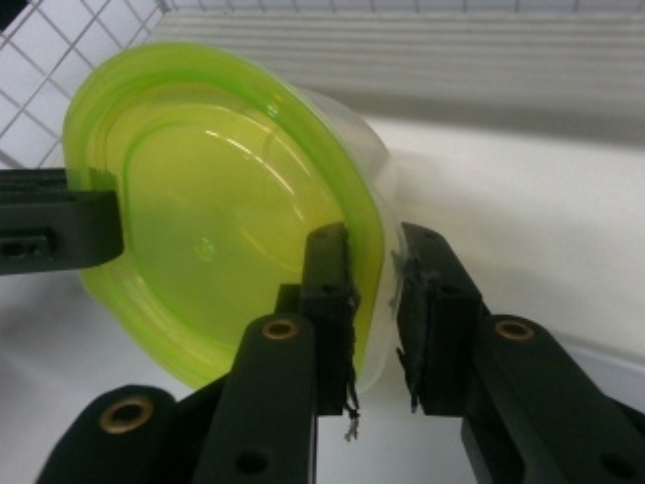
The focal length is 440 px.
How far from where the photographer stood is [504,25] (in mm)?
211

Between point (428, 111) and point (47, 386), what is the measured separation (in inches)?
8.64

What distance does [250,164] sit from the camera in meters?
0.113

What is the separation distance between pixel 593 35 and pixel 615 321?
0.132m

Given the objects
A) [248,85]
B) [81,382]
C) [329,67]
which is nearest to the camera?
[248,85]

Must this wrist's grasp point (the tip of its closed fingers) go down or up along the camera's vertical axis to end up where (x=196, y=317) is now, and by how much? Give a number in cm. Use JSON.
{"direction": "down", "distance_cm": 2.0}

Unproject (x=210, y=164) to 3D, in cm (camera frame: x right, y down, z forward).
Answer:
(-3.0, -2.1, 11.9)

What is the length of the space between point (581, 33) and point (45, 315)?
11.63 inches

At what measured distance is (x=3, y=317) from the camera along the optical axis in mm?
237

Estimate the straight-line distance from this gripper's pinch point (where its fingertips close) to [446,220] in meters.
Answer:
0.073

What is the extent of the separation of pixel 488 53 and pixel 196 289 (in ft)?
0.560

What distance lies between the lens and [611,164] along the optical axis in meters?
0.162

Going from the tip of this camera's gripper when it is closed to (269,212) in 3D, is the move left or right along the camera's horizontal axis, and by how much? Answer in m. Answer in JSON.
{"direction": "left", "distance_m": 0.024}

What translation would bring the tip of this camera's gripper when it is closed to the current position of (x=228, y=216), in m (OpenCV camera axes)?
(-0.037, -0.014, 0.011)

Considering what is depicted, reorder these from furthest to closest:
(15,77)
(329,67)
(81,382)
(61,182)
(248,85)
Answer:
(15,77) > (329,67) > (81,382) > (61,182) > (248,85)

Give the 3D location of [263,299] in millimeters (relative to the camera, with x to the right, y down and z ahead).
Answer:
(-18, 17, 131)

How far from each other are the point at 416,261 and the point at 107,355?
175mm

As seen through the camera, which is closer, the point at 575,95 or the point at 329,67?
the point at 575,95

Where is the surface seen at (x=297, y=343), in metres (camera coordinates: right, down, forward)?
(-0.004, 0.016, 0.068)

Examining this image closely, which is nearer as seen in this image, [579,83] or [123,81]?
[123,81]

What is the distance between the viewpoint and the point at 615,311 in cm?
13.9

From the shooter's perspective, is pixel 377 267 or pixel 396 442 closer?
pixel 377 267

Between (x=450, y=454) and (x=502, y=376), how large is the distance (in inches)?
3.99

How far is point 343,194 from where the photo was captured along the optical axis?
99 millimetres

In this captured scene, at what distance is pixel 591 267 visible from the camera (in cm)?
14.8

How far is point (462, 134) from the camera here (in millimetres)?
188

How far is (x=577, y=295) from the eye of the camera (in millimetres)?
145
